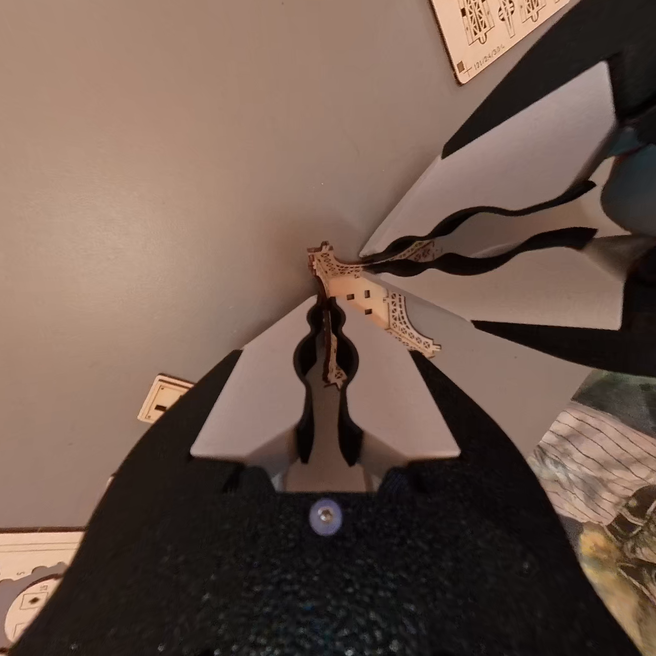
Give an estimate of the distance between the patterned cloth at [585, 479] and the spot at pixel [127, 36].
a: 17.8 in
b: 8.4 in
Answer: a
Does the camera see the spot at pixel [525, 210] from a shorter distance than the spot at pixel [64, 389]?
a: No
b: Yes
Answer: b
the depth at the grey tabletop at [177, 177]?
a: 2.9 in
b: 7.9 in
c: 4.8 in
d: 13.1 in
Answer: c
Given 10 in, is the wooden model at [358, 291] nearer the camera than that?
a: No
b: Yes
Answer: b
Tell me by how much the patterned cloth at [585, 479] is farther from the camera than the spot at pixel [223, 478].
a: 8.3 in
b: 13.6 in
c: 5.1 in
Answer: a
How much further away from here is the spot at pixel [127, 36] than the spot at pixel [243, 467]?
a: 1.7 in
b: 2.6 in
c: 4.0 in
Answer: a
